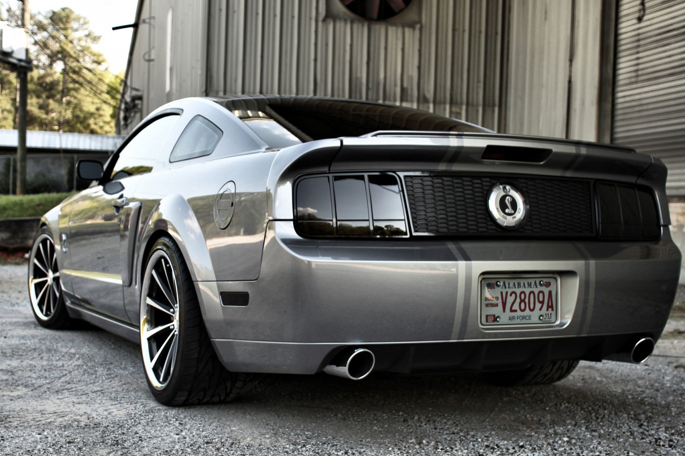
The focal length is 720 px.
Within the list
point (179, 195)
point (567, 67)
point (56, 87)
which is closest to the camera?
point (179, 195)

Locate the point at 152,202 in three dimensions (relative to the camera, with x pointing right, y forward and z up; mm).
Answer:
(-854, 3236, 114)

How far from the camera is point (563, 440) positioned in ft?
8.66

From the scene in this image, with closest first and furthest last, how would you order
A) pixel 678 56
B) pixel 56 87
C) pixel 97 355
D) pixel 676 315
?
1. pixel 97 355
2. pixel 676 315
3. pixel 678 56
4. pixel 56 87

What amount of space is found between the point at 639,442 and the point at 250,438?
1.40m

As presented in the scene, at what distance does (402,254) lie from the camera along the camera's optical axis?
7.72ft

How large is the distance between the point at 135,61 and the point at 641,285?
26426 millimetres

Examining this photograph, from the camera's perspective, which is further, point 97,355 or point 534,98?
point 534,98

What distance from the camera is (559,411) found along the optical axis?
3073 mm

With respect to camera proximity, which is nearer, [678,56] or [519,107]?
[678,56]

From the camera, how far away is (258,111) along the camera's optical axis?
308 centimetres

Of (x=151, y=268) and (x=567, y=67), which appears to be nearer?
(x=151, y=268)

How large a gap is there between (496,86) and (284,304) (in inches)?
390

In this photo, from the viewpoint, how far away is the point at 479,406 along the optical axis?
10.3 ft

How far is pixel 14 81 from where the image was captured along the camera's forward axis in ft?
195

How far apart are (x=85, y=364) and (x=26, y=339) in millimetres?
921

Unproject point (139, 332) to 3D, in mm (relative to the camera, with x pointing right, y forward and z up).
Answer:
(-921, 3276, -475)

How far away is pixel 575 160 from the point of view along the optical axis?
266cm

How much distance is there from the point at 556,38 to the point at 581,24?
0.59 meters

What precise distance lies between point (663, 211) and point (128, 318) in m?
2.45

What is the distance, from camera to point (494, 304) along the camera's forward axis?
8.03 ft

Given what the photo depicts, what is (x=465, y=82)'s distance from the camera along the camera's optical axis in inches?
453

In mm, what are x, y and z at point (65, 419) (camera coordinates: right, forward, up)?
(-1034, 2693, -717)
